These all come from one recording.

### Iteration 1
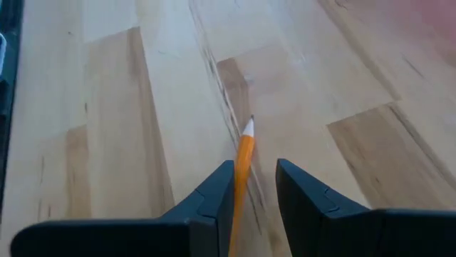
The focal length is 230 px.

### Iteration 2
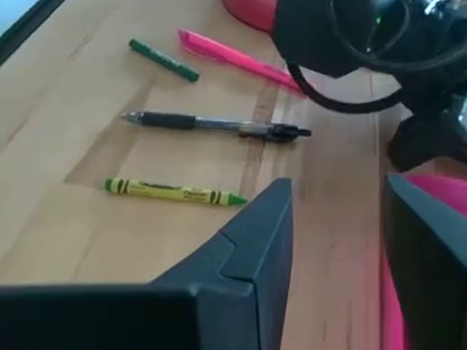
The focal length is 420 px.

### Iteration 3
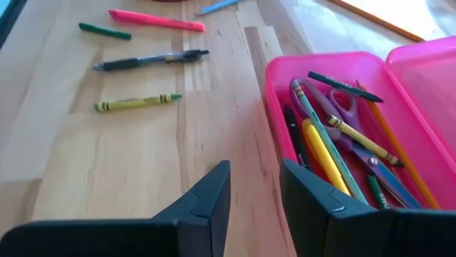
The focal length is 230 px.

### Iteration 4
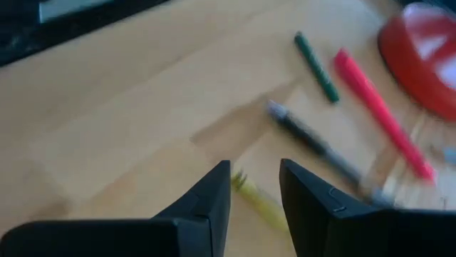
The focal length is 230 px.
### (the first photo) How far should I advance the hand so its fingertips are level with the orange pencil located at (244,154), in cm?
0.9 centimeters

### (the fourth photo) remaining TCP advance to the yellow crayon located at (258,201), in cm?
1.9 centimeters

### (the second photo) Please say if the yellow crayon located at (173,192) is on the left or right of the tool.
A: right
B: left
B

